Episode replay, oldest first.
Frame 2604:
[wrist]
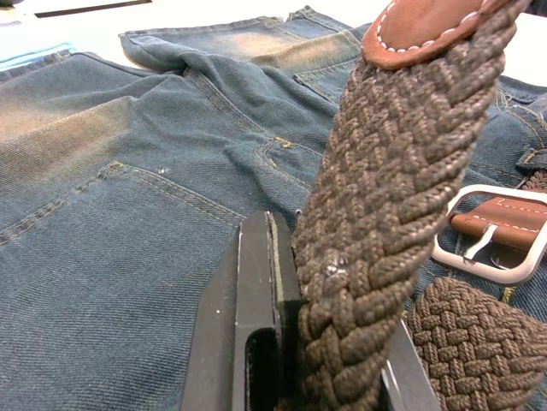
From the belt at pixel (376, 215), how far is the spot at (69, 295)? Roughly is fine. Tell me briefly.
Looks like 14cm.
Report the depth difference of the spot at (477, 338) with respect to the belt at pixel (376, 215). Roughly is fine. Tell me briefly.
Roughly 3cm farther from the camera.
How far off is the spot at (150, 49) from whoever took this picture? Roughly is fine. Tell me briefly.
Roughly 34cm from the viewpoint.
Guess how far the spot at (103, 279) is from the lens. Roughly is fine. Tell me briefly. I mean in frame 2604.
15cm from the camera.
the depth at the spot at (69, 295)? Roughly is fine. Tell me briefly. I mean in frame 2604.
15cm from the camera.
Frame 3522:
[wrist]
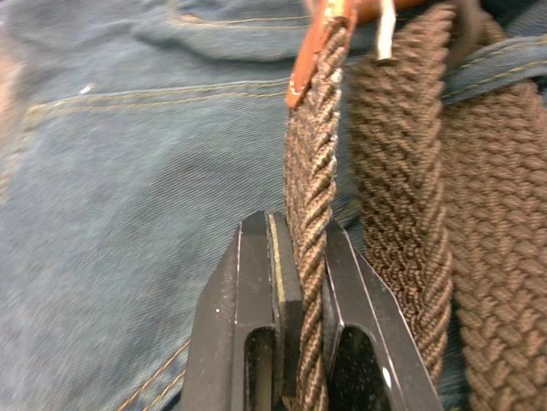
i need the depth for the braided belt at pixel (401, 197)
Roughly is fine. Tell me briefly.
The camera is 8cm from the braided belt at pixel (401, 197).
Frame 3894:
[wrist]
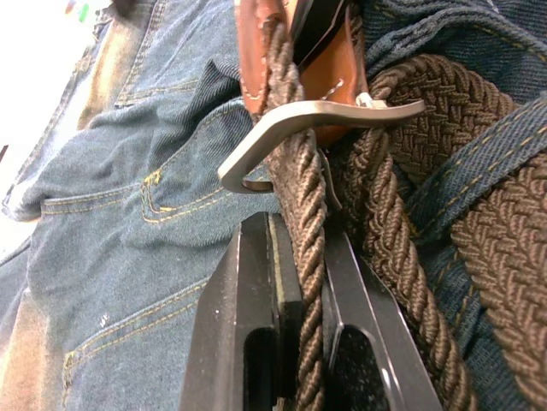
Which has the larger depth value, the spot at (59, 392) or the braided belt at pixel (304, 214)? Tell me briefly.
My answer is the spot at (59, 392).
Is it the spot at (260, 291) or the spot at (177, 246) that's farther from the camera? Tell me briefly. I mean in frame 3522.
The spot at (177, 246), I'd say.
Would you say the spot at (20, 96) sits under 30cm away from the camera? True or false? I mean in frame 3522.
True.
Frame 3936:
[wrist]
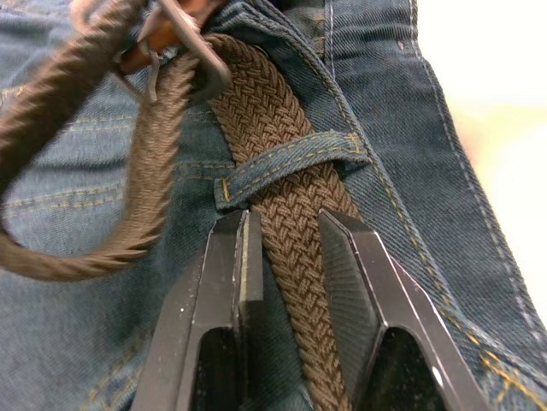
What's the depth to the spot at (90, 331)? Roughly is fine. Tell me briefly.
Approximately 8cm.
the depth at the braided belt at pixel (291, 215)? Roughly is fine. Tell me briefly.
Its depth is about 10cm.
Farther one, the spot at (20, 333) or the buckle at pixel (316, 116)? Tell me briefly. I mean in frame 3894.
My answer is the spot at (20, 333).
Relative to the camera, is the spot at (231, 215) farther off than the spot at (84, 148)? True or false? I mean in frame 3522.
False.
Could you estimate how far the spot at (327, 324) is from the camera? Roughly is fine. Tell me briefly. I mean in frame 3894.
About 6cm.
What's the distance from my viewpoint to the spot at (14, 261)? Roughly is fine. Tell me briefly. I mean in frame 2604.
It's about 16cm away.
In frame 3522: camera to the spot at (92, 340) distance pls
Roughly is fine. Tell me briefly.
About 11cm from the camera.
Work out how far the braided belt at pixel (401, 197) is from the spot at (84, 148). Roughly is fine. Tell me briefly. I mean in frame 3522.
Around 15cm.
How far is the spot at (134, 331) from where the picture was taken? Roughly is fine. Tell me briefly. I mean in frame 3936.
Close to 8cm.
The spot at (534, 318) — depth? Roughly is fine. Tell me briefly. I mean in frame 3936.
9cm or so.
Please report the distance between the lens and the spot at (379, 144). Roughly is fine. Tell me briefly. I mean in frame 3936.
12cm, roughly.
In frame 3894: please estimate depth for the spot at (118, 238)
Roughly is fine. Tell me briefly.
Roughly 19cm.
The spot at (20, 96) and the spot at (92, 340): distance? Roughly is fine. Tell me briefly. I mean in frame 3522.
My estimate is 16cm.
